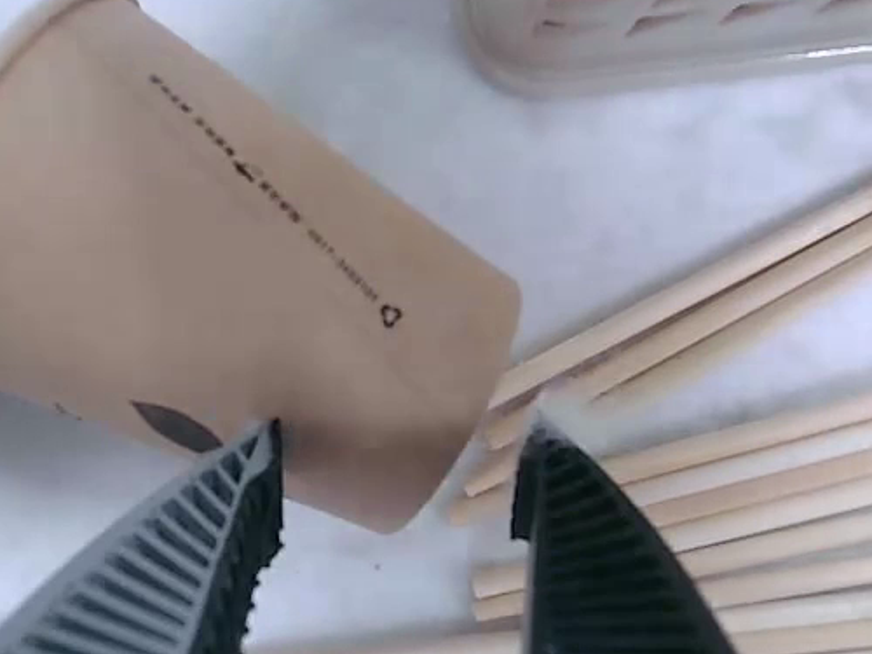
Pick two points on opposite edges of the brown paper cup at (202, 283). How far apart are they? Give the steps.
Physical size ≈ 5.7 cm
Opposite edges: (100, 419), (313, 138)
Apparent size = √((313 − 100)² + (419 − 138)²) = 353 px
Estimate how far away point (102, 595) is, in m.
0.09
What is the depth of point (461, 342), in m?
0.12
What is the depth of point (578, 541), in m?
0.10
